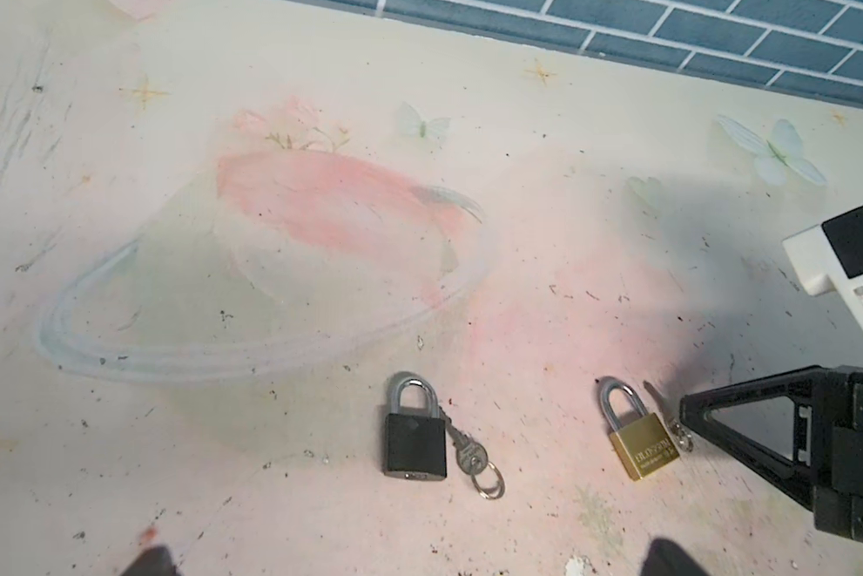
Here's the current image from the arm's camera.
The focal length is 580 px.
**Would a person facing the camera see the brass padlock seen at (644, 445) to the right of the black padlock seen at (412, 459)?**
no

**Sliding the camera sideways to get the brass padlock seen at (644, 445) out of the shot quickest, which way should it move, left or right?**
left

